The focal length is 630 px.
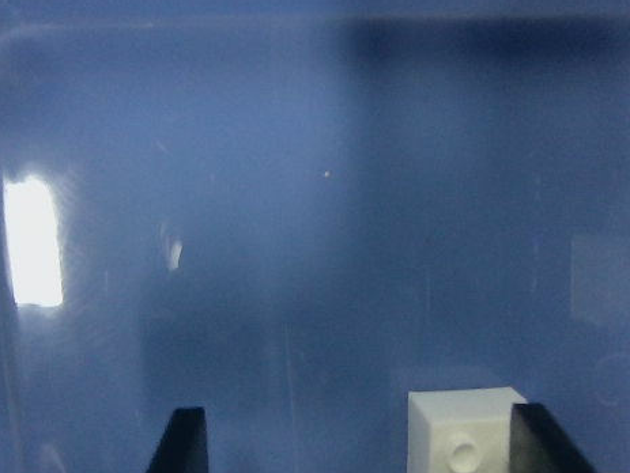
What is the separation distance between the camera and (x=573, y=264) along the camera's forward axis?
189 mm

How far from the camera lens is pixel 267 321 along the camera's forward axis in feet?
0.582

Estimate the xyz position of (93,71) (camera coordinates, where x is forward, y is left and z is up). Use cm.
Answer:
(15.9, 5.7, 4.2)

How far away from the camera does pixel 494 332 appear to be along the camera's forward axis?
0.189 meters

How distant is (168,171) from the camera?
0.544ft

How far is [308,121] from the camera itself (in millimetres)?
169

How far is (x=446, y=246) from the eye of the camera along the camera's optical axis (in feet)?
0.596

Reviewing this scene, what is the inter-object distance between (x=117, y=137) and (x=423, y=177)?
0.084 metres

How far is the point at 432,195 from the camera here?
0.178m

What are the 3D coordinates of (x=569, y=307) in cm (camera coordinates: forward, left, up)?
(19.1, -7.6, -2.1)

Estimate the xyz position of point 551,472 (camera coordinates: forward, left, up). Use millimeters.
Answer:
(129, -47, -47)

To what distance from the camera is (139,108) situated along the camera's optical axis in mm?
162

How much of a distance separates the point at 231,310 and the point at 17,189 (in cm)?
6.4

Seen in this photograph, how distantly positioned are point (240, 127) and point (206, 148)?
11mm

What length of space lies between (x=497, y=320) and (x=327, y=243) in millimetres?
56

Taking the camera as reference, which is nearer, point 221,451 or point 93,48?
point 93,48

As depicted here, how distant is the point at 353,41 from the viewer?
0.167 meters

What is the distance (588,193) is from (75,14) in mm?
149

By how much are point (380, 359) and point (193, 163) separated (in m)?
0.077

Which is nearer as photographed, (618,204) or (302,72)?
(302,72)

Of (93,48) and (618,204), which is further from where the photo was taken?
(618,204)
